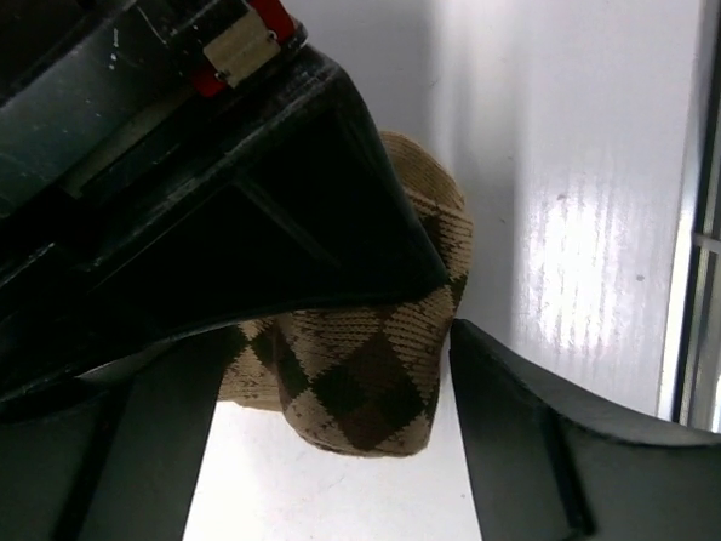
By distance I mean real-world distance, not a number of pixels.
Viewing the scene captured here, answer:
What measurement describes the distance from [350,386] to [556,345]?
0.252 feet

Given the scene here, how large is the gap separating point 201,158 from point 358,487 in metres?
0.160

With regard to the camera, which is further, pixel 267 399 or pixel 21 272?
pixel 267 399

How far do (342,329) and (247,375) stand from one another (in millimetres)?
65

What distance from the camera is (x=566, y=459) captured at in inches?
2.65

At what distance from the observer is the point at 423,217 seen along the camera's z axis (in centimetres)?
13.1

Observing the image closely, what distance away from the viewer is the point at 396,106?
0.158 metres

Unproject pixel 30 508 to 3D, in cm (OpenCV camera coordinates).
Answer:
(-4.4, 3.2, 6.3)

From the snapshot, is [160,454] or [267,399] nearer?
[160,454]

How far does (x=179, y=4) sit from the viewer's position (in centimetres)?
6.0

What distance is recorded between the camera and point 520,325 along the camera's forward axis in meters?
0.165

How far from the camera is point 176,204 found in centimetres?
7.4

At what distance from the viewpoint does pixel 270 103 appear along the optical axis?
76 mm

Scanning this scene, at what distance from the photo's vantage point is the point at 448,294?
5.57 inches

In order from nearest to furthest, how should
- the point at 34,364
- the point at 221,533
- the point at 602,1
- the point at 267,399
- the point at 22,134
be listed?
the point at 22,134 → the point at 34,364 → the point at 602,1 → the point at 267,399 → the point at 221,533

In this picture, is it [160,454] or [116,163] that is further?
[160,454]

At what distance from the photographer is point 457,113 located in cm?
15.4

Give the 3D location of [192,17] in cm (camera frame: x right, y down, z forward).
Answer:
(-2.2, -3.3, 6.1)

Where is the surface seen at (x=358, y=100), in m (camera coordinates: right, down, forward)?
(0.000, -0.029, 0.080)

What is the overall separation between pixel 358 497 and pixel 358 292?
0.379 feet

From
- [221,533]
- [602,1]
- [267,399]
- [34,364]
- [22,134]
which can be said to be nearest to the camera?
[22,134]

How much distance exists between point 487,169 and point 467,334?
0.192ft

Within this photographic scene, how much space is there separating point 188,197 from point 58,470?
0.143 ft
